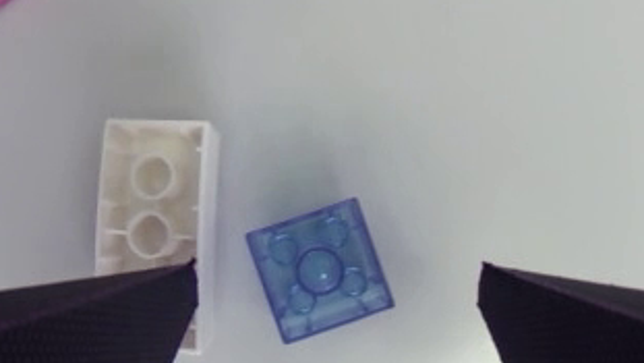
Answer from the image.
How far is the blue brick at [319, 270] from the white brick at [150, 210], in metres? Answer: 0.049 metres
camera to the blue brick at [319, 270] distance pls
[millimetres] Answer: 126 millimetres
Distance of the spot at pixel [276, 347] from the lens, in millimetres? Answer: 140 millimetres
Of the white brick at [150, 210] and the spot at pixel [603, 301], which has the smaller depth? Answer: the spot at pixel [603, 301]
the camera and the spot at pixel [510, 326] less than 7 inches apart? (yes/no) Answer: yes
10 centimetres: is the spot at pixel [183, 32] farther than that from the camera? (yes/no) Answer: yes
